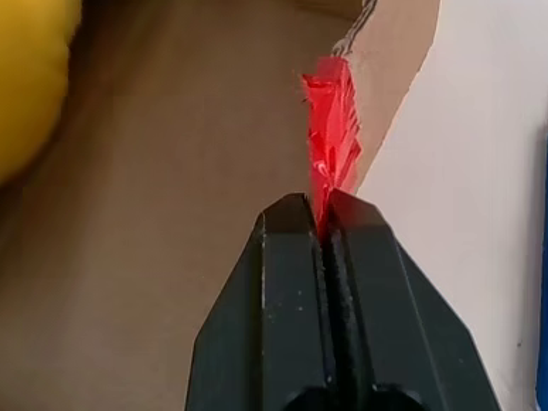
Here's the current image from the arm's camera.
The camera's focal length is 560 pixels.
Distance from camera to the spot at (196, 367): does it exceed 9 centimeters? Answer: no
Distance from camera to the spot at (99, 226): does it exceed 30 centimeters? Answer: no
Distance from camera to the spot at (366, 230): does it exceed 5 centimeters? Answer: yes
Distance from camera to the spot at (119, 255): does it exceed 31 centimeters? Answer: no
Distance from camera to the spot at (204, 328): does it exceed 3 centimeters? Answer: yes
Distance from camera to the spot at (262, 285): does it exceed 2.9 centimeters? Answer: yes
